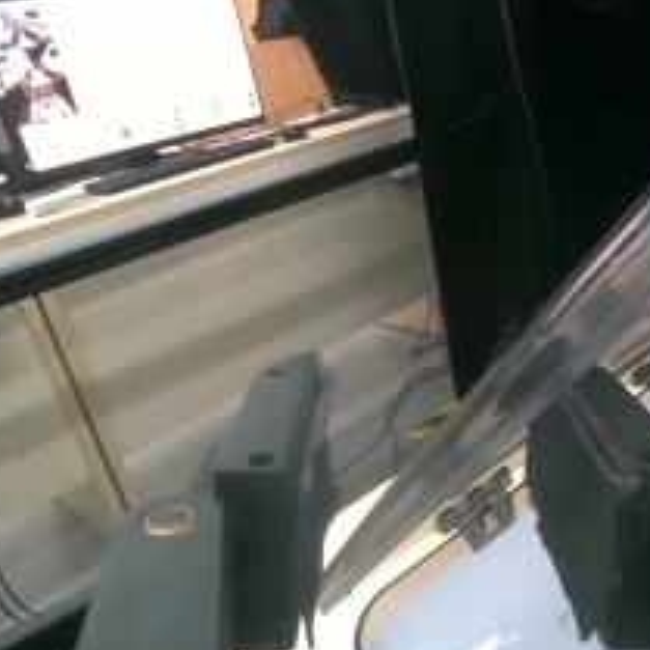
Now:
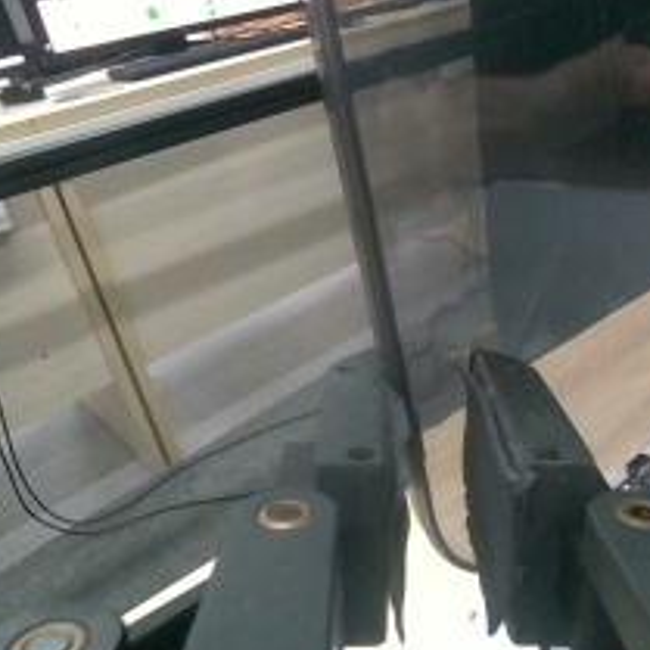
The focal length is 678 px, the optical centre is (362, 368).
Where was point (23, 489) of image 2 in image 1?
[1, 589]
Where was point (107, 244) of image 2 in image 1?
[84, 344]
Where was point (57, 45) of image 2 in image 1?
[37, 164]
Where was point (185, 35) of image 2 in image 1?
[156, 150]
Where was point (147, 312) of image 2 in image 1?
[124, 407]
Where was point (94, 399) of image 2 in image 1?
[72, 494]
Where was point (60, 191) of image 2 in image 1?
[39, 298]
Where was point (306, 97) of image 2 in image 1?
[265, 207]
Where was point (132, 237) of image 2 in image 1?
[108, 337]
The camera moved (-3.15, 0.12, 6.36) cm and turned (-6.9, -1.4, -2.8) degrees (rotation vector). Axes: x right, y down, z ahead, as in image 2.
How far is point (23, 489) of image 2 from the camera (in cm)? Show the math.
Match in image 1: (1, 589)
Lens distortion: small
Corrected for the turn = (1, 589) rotated by (6.9, 1.4, 2.8) degrees = (24, 483)
Disparity in y = 483 - 489 = -6 px, too small to triangulate
Depth ≈ 142.9 cm
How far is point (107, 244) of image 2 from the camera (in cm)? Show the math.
Match in image 1: (84, 344)
Lens distortion: small
Corrected for the turn = (84, 344) rotated by (6.9, 1.4, 2.8) degrees = (103, 249)
Disparity in y = 249 - 244 = 5 px, too small to triangulate
Depth ≈ 121.3 cm
